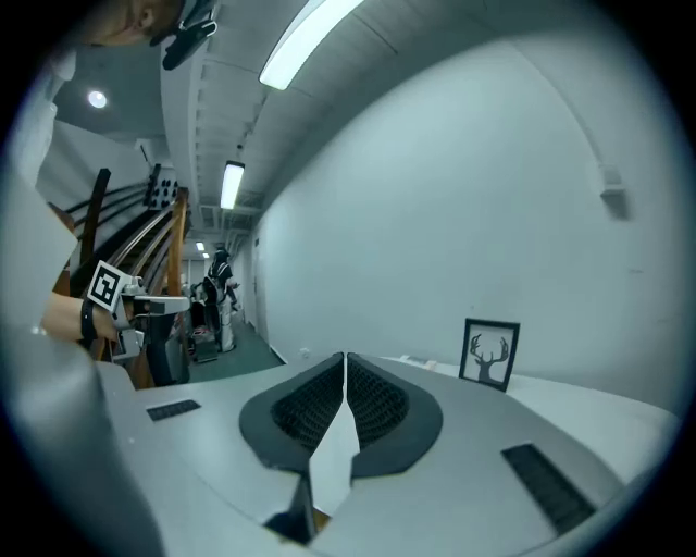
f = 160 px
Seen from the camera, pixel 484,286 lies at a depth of 0.44 metres.
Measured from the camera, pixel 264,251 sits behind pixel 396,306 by 1.67 metres.
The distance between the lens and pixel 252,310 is 3.34 metres.
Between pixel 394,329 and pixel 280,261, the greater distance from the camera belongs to pixel 280,261.
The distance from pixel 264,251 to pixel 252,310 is 1.71 metres.
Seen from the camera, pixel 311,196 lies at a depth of 1.27 metres.
